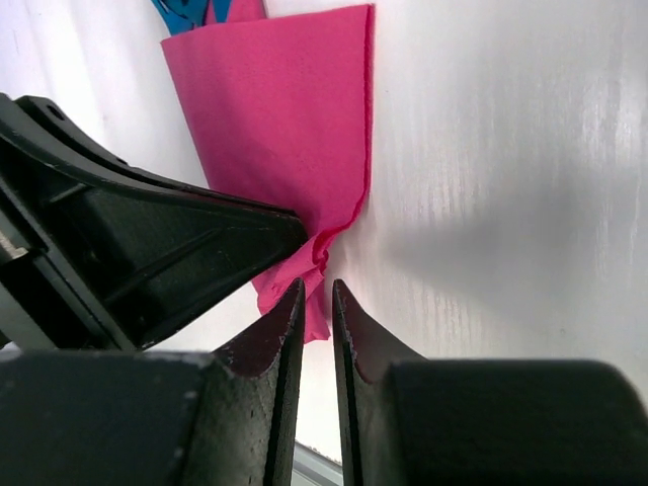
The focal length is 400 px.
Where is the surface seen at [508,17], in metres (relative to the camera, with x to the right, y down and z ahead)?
(0.052, -0.064, 0.111)

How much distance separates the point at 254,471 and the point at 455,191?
0.346ft

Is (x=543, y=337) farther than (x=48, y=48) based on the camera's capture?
No

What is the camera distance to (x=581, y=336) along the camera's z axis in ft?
0.392

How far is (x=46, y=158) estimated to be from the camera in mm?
125

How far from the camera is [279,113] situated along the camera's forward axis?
0.172m

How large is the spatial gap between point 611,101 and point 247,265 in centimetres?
13.2

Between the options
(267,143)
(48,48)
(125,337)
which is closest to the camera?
(125,337)

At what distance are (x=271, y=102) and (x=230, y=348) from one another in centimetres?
12.2

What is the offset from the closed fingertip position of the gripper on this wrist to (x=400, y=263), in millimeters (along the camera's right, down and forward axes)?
(32, -10, 8)

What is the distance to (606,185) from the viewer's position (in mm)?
106

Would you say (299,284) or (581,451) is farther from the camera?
(299,284)

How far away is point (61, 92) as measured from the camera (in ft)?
1.163

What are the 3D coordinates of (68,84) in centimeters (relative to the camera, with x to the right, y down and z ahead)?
(-22.3, -13.7, 33.9)

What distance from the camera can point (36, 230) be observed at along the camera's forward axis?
128 mm

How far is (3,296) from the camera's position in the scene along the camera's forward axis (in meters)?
0.122

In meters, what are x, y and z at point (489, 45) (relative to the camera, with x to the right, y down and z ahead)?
(0.049, -0.058, 0.116)

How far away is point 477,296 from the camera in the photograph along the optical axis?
0.139 meters

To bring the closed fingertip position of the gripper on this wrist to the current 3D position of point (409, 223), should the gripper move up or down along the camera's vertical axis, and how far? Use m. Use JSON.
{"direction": "up", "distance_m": 0.025}

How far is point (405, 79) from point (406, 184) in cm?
3.7

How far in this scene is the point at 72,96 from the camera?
13.42 inches

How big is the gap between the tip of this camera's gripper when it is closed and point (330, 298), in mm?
40

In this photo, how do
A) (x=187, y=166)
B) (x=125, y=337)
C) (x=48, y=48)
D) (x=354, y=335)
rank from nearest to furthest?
(x=354, y=335)
(x=125, y=337)
(x=187, y=166)
(x=48, y=48)

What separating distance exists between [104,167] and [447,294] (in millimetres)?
141

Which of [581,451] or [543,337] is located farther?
[543,337]

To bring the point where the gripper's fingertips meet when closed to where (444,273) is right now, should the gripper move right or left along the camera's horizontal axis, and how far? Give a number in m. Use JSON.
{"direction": "right", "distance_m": 0.047}

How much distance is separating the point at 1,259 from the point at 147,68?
0.557 ft
